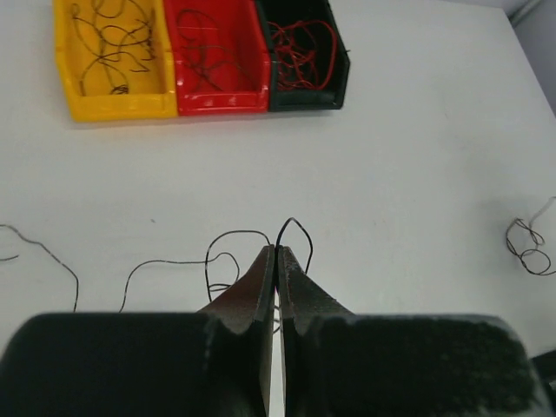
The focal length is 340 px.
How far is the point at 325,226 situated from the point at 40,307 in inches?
13.40

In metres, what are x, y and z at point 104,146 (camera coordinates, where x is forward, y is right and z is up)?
(0.416, -0.216, 0.083)

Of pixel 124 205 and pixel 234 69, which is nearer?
pixel 124 205

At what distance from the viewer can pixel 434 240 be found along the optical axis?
51.3cm

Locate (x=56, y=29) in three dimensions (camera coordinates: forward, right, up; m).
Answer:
(0.367, -0.244, 0.200)

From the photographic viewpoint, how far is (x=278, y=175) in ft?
1.55

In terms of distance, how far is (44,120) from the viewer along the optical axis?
1.326ft

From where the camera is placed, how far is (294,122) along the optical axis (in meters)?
0.51

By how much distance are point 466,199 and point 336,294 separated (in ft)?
0.96

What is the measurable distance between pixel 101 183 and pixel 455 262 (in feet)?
1.65

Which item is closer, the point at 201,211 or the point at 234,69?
the point at 201,211

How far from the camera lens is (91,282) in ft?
1.20

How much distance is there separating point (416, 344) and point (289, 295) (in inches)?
2.34

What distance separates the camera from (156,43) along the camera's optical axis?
0.43 m

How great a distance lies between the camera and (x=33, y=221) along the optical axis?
14.44 inches

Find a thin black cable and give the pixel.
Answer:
[291,219]

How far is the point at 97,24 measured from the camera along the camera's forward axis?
45.8 cm

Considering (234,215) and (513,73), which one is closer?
(234,215)
